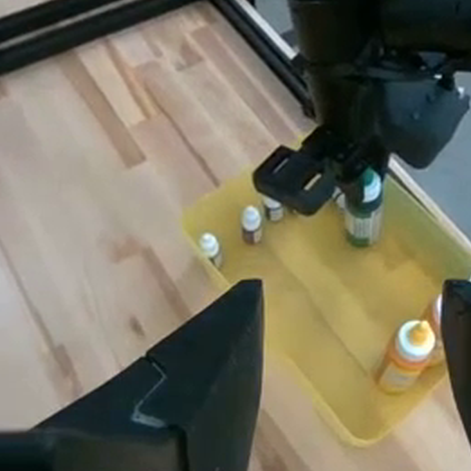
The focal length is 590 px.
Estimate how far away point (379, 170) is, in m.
0.49
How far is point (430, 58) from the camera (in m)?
0.36
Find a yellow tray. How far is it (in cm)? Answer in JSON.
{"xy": [345, 289], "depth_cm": 56.0}
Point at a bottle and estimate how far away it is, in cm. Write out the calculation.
Position in the image: (414, 341)
Endpoints: (388, 348), (427, 367)
Apparent size = √((427 − 388)² + (367 − 348)²) = 43 px
True size ≈ 3.2 cm
Distance from the camera = focal length × true size ÷ apparent size = 590 × 3.2 ÷ 43 = 43.9 cm
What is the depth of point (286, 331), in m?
0.53
